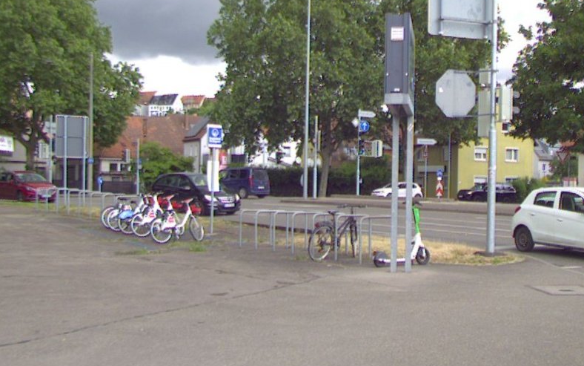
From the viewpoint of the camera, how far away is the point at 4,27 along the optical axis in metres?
57.8

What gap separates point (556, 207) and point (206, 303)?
980 centimetres

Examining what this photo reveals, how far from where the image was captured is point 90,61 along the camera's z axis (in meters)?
63.7

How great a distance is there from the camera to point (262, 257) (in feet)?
47.3

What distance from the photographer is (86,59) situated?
6004cm

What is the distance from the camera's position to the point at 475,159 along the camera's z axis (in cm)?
7264

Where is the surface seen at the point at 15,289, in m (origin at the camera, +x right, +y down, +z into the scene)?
(-3.67, 1.36, 9.97)

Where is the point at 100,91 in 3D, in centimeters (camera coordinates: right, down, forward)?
(-1620, -742, 6323)

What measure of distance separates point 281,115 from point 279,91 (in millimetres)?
7876

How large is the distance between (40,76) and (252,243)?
149 ft

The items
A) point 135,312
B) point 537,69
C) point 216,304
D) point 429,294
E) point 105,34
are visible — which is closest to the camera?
point 135,312

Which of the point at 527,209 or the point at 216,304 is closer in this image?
the point at 216,304

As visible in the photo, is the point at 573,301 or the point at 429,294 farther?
the point at 429,294

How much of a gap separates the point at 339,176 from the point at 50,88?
85.5ft

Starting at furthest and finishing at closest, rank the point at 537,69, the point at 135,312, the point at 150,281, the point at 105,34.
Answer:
1. the point at 105,34
2. the point at 537,69
3. the point at 150,281
4. the point at 135,312

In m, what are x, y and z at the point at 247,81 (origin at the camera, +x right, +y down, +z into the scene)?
(-3.45, -7.69, 58.28)

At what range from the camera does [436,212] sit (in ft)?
91.1

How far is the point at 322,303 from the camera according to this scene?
9.13 metres

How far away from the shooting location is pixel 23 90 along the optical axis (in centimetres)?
6816

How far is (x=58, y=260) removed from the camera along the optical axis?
44.9 feet

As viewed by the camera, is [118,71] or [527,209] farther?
[118,71]

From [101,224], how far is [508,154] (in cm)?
5925

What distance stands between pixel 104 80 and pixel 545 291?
192 ft
